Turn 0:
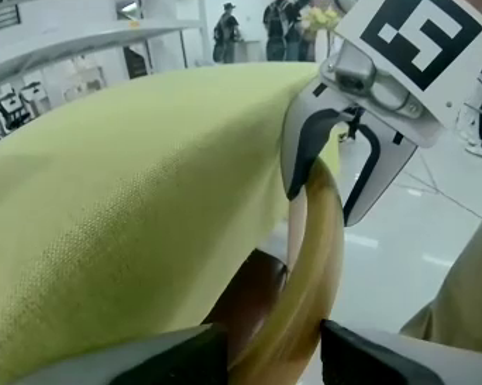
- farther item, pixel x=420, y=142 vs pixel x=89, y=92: pixel x=89, y=92
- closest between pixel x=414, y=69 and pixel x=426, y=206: pixel x=414, y=69
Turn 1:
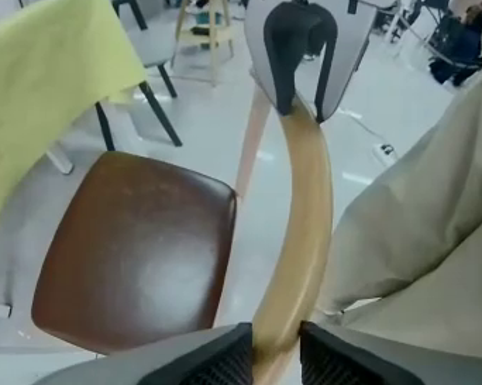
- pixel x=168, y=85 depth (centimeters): 129.4
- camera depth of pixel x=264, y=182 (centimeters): 109.5
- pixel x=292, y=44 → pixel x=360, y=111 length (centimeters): 169.6
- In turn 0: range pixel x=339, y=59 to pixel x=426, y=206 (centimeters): 159.4
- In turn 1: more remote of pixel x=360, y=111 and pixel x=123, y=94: pixel x=360, y=111
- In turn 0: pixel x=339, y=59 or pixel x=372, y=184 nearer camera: pixel x=339, y=59
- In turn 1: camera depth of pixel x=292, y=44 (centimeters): 17.8
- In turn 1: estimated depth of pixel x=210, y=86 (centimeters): 146.0
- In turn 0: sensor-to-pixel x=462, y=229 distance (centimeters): 94.3
